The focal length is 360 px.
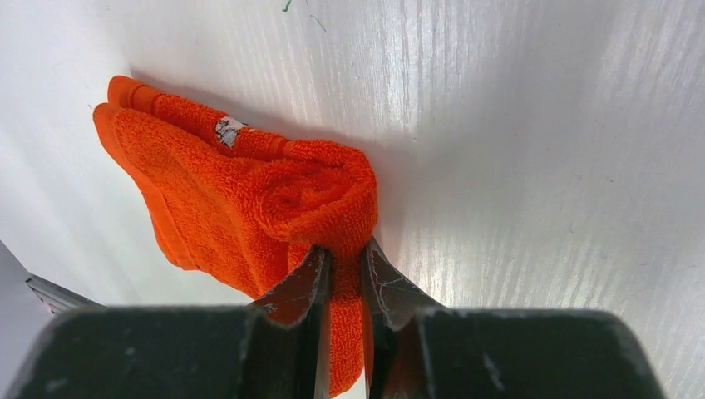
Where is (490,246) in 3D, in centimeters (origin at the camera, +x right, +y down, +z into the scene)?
(5.4, 1.8, 13.8)

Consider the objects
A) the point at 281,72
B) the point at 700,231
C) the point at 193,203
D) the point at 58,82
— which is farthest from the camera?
the point at 58,82

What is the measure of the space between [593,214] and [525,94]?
45mm

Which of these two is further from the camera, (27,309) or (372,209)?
(27,309)

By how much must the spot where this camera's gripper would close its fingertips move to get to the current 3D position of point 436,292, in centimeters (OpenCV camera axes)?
(4.1, 2.5, 1.5)

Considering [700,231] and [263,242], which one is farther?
[263,242]

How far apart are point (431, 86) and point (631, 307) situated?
10.4cm

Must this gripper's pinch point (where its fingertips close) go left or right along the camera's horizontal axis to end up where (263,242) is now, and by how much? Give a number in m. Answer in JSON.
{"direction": "left", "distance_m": 0.036}

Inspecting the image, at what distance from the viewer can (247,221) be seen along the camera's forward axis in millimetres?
149

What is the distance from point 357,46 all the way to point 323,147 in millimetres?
39

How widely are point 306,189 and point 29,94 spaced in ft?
0.772

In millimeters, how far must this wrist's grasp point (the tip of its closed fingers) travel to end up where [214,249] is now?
98

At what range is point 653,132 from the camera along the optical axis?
0.095m

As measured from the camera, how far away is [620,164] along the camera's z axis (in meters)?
0.102

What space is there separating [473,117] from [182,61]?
128 millimetres

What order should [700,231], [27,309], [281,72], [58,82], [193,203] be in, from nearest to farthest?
[700,231]
[281,72]
[193,203]
[58,82]
[27,309]

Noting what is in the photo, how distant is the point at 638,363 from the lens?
0.105 ft

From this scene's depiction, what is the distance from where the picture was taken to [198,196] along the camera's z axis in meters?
0.178

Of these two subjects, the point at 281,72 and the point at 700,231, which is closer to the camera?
the point at 700,231

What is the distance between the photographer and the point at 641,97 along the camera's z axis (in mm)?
92

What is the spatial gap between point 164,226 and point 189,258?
0.027 meters

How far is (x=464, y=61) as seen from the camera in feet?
0.351

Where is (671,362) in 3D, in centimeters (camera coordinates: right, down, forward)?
(11.7, 5.9, 13.0)

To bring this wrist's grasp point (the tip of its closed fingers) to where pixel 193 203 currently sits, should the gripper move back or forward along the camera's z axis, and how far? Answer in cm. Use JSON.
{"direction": "forward", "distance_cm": 3.6}

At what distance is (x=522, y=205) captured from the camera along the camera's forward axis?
123 millimetres

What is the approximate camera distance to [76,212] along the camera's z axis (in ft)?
1.052

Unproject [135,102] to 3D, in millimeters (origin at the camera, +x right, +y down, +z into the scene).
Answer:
(-103, -47, 170)
